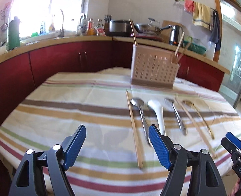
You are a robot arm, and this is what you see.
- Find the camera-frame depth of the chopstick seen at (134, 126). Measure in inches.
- 8.4 in
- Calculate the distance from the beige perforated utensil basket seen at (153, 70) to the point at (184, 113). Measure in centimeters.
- 18.6 cm
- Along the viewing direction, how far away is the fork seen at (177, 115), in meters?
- 0.245 m
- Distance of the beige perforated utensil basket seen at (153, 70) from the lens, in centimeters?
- 35.5 cm
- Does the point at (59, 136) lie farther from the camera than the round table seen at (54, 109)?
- No
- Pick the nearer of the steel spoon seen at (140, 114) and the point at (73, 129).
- The point at (73, 129)
